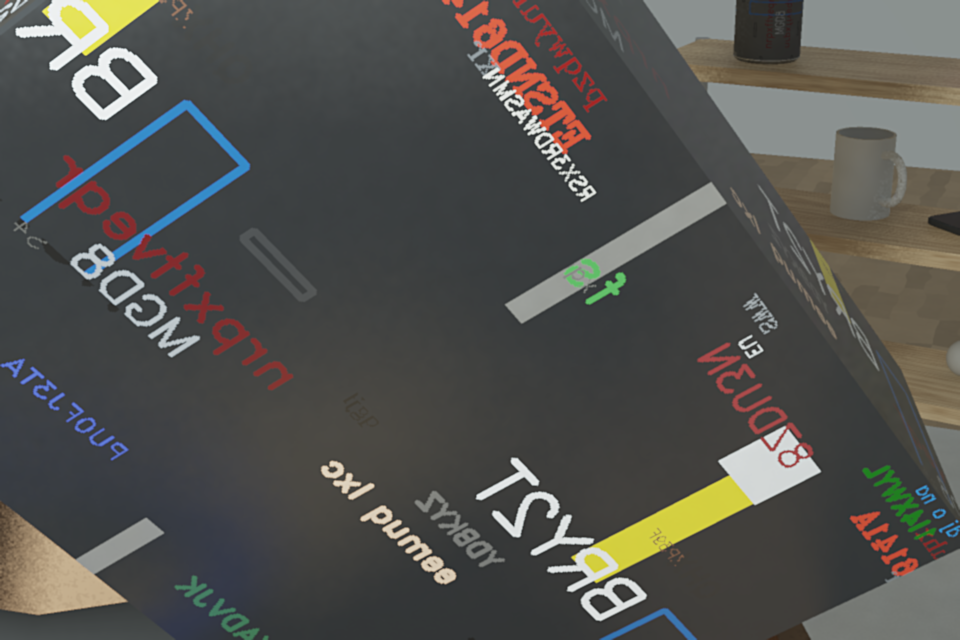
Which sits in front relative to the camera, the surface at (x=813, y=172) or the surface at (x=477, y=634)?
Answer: Looking at the surface at (x=813, y=172) and the surface at (x=477, y=634), the camera sits closer to the surface at (x=477, y=634).
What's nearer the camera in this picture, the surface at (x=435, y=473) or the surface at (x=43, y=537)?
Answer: Between the surface at (x=435, y=473) and the surface at (x=43, y=537), the one that comes first in depth is the surface at (x=435, y=473).
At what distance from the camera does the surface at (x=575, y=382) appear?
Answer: In this image, the depth of the surface at (x=575, y=382) is roughly 273 millimeters.
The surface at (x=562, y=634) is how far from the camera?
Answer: The camera is separated from the surface at (x=562, y=634) by 314 millimeters.
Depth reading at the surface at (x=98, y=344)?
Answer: In camera coordinates, the surface at (x=98, y=344) has a depth of 265 millimeters.
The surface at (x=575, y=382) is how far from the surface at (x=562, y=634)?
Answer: Going straight from the surface at (x=562, y=634) to the surface at (x=575, y=382) covers 69 millimeters.
